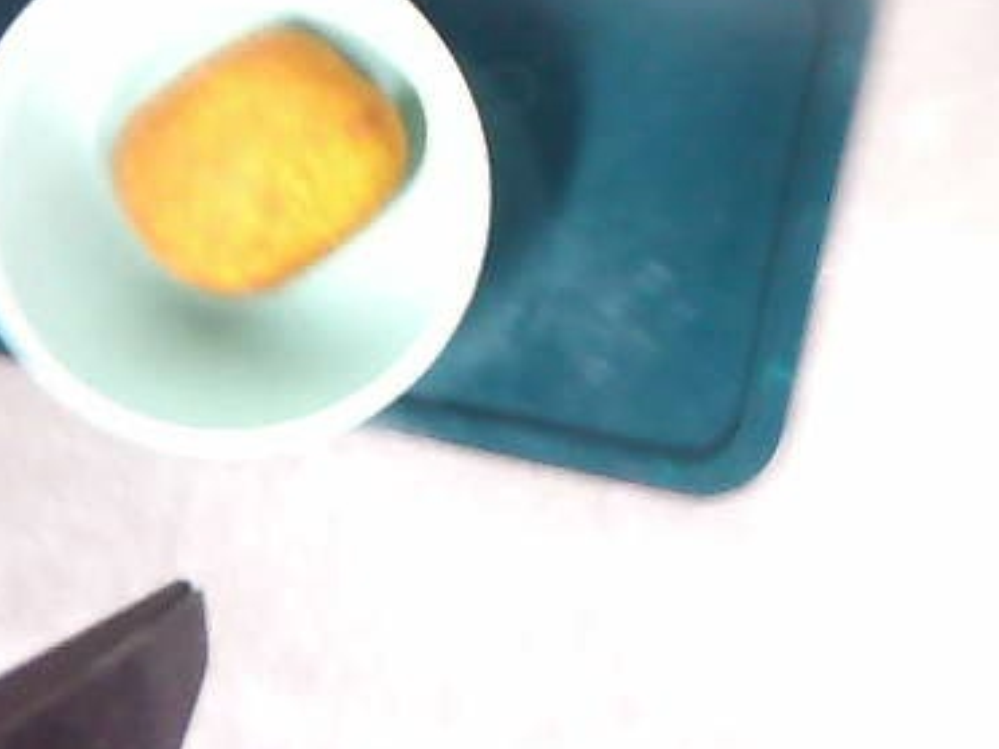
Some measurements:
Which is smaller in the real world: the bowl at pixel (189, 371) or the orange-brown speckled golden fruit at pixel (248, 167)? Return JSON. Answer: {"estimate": "orange-brown speckled golden fruit"}
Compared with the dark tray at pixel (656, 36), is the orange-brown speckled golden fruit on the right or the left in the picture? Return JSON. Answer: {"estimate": "left"}
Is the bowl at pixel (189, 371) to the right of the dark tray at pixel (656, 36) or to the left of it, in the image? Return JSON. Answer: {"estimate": "left"}
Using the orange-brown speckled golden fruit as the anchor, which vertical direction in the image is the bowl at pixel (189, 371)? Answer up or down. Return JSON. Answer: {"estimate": "down"}
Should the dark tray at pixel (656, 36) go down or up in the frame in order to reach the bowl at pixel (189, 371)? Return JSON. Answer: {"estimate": "down"}
